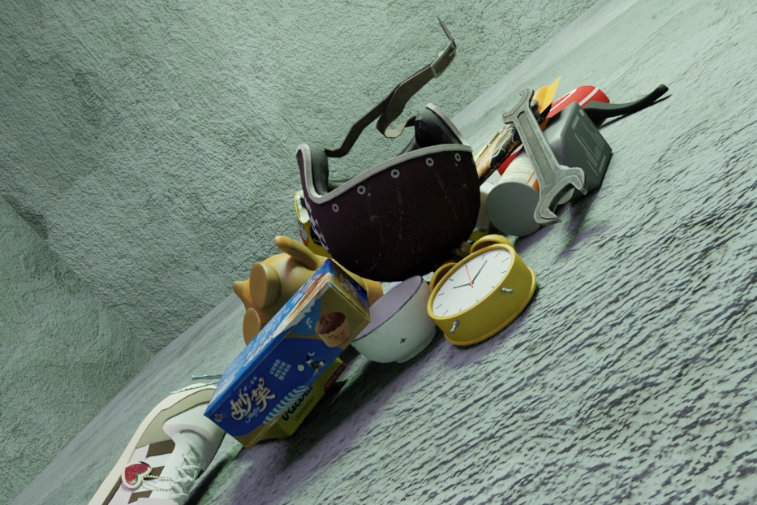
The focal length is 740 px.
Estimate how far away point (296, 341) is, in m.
0.843
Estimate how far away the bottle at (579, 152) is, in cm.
90.6
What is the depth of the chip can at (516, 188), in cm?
98.8
